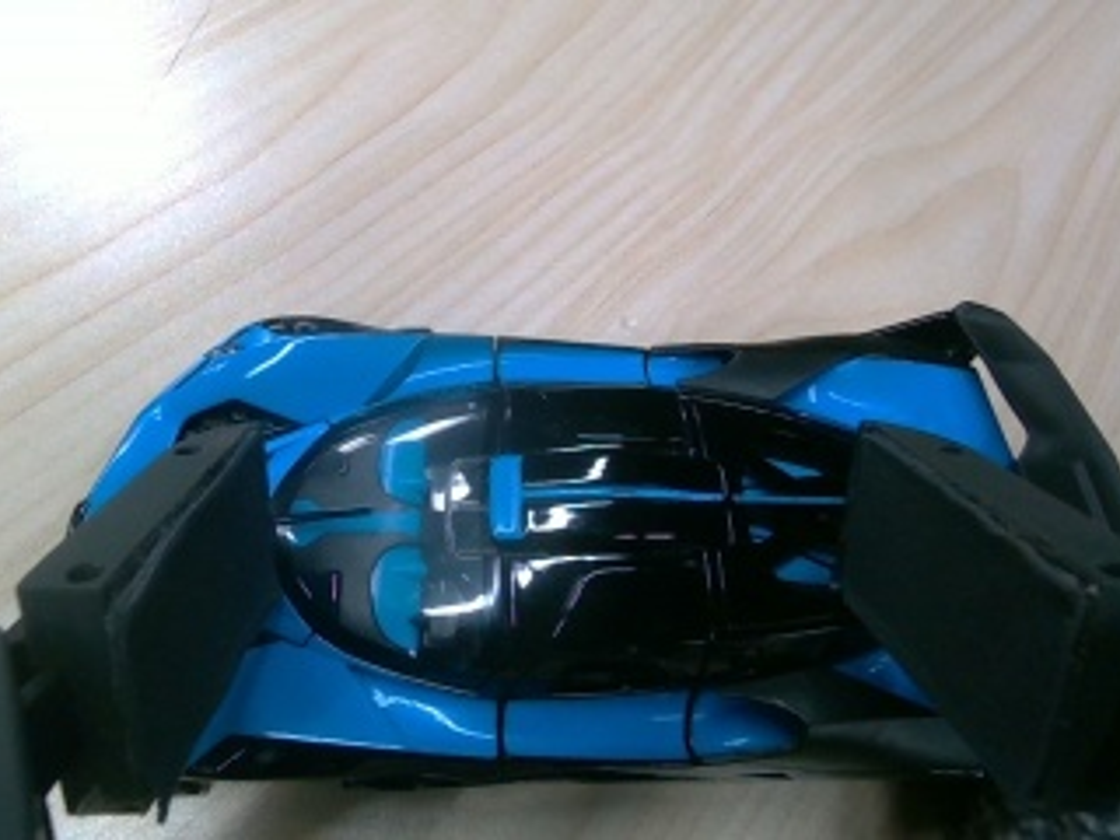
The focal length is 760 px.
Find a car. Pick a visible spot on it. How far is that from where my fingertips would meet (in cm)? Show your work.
Where the fingertips would meet: pixel (548, 470), depth ≈ 11.4 cm
Car: pixel (561, 614), depth ≈ 9.4 cm
Ahead = object depth - fingertip depth = 9.4 - 11.4 = -2.0 cm
Right of the fingertips ≈ 0.0 cm
Down from the fingertips ≈ 1.7 cm
Total distance = √(ahead² + right² + down²) = √((-2.0)² + 0.0² + 1.7²) = 2.6 cm
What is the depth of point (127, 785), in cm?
6.2
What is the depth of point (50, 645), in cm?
6.0
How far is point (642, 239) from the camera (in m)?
0.165
